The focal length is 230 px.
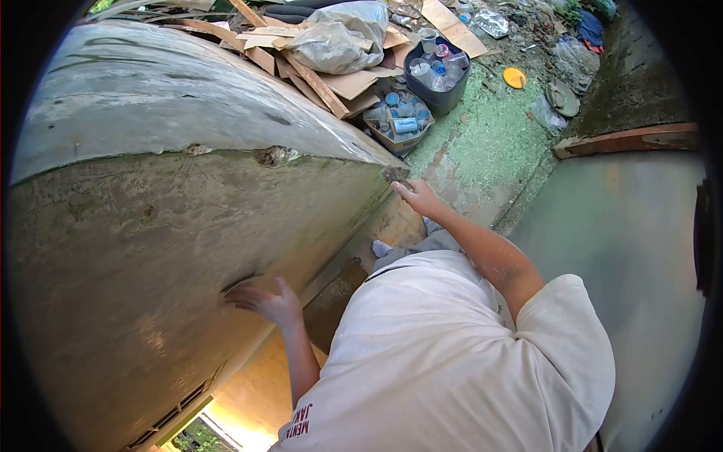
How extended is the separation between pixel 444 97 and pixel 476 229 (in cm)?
89.0

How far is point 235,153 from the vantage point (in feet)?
0.52

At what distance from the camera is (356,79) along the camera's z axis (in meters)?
0.85

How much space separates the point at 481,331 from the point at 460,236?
0.25 metres

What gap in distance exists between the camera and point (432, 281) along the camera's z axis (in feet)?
1.14

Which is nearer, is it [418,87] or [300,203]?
[300,203]

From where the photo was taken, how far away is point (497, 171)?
1.11 metres

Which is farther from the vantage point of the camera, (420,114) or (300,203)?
(420,114)

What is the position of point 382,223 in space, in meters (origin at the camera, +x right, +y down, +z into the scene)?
(0.141, -0.087, 1.416)

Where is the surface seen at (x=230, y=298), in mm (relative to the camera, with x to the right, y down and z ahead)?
(-243, 116, 379)

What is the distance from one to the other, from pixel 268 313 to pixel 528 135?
148.8 centimetres

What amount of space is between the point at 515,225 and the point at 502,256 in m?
1.01

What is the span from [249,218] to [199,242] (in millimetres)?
76

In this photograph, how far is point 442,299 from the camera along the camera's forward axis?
1.002 feet

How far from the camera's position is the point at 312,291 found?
2.09m

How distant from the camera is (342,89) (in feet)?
2.72

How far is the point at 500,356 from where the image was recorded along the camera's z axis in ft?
0.51

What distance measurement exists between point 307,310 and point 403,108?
4.112 ft

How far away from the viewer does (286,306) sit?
43.4 cm

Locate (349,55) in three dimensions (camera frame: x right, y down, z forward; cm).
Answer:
(-3.9, -75.1, 74.0)
